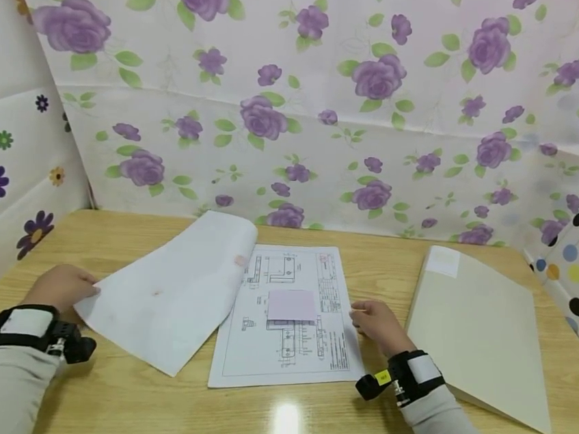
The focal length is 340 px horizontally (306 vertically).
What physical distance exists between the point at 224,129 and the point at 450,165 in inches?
17.34

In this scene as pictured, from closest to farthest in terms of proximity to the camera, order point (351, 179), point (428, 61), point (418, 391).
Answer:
point (418, 391), point (428, 61), point (351, 179)

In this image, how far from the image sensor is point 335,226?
30.02 inches

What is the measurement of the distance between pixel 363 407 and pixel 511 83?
635 mm

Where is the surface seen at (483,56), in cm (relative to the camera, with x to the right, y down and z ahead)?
(31.8, -29.5, 50.4)

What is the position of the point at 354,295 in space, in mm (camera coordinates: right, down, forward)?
(120, 162, 608)

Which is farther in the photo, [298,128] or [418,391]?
[298,128]

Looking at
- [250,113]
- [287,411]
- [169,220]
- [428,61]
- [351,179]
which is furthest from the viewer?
[169,220]

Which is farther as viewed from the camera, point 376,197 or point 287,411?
point 376,197

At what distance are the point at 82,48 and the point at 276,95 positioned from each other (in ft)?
0.916

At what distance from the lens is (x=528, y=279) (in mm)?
680

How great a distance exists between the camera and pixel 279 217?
2.454ft

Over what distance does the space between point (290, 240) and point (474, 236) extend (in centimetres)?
44.4

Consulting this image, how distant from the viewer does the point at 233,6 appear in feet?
1.678

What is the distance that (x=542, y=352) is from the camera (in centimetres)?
52.8

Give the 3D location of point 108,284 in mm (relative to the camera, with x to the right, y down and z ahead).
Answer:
(-275, 117, 582)

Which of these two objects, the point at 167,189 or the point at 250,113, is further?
the point at 167,189

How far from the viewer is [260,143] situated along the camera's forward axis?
2.100 ft

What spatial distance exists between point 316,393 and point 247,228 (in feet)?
1.121

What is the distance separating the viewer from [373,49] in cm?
51.0

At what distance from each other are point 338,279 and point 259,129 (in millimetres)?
343

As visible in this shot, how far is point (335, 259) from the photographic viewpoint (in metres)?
0.682

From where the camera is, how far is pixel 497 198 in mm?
684
